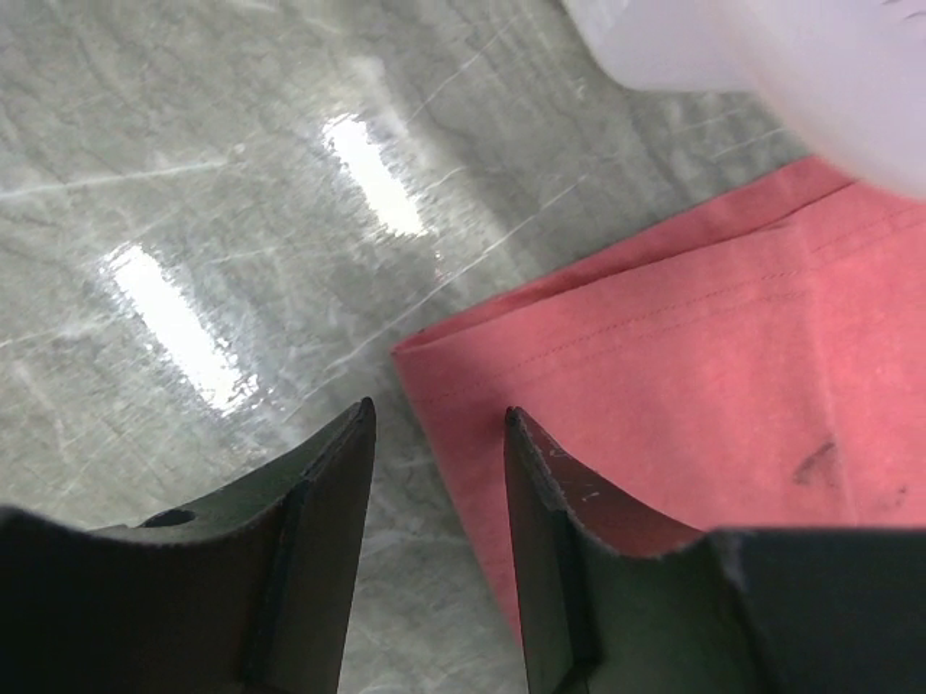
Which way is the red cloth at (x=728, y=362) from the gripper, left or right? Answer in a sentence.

I'd say right.

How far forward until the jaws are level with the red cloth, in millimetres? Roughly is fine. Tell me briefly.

Around 27 mm to go.

